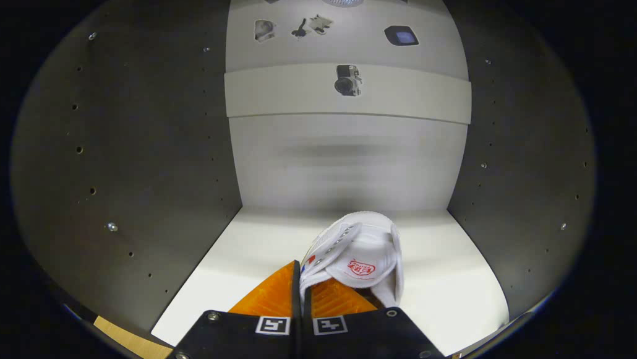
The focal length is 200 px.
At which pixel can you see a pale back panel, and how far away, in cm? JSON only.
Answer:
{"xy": [346, 158], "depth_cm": 26.6}

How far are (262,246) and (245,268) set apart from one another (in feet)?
0.141

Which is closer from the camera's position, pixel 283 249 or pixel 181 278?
pixel 181 278

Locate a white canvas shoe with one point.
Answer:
(362, 250)

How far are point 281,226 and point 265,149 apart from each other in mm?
125

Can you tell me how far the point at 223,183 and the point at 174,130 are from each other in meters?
0.121

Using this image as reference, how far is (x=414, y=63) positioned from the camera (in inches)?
7.89

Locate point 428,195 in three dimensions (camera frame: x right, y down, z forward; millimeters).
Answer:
(170, 28, 280)

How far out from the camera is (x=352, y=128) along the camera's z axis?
0.813ft

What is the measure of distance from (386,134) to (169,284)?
31.8cm

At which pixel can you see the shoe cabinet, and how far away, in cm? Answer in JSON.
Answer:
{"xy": [149, 152], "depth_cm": 12.3}

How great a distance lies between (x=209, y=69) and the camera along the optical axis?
0.612 feet

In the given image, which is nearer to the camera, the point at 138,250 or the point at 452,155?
the point at 138,250

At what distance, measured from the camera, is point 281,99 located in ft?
0.779

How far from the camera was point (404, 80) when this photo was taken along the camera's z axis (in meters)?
0.212

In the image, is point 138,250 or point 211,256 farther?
point 211,256

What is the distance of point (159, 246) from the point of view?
0.131 meters

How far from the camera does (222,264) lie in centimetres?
19.3

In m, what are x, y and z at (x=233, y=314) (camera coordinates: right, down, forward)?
(-0.035, 0.068, 0.064)

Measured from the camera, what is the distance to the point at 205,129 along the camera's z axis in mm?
205

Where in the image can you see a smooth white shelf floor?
[458,295]
